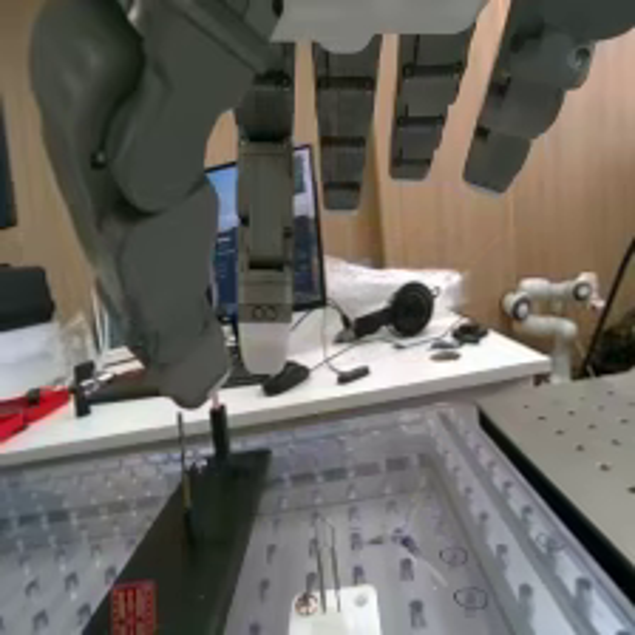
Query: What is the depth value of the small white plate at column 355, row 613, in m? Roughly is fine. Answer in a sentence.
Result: From where the picture was taken, the small white plate at column 355, row 613 is about 0.17 meters away.
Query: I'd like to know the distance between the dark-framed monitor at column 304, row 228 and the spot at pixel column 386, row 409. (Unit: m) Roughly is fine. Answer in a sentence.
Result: The distance from the dark-framed monitor at column 304, row 228 to the spot at pixel column 386, row 409 is 0.46 meters.
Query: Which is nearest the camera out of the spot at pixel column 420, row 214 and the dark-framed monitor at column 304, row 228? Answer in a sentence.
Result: Of the spot at pixel column 420, row 214 and the dark-framed monitor at column 304, row 228, the one in front from the camera's view is the dark-framed monitor at column 304, row 228.
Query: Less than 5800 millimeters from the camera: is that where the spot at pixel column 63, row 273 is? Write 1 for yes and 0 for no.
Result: 1
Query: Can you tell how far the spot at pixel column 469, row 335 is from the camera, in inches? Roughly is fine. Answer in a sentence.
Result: The spot at pixel column 469, row 335 is at a depth of 33 inches.
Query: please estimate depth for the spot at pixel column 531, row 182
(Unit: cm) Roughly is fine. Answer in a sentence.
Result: In this image, the depth of the spot at pixel column 531, row 182 is roughly 256 centimeters.
